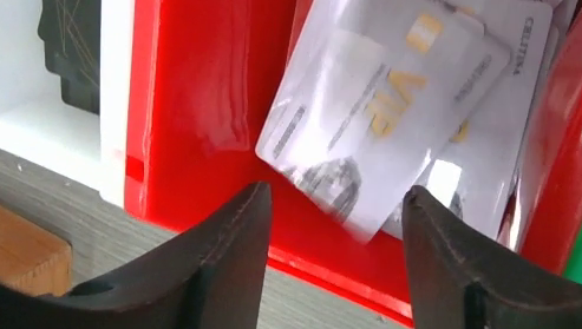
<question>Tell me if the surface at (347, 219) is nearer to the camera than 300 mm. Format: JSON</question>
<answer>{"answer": true}</answer>
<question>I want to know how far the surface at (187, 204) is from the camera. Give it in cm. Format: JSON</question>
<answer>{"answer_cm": 17.6}</answer>
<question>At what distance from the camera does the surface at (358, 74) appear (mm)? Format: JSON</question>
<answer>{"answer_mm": 174}</answer>
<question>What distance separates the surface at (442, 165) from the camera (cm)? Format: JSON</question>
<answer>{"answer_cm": 17.2}</answer>
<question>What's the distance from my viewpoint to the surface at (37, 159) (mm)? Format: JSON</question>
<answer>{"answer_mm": 239}</answer>
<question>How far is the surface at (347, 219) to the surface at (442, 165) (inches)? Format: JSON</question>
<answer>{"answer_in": 1.7}</answer>
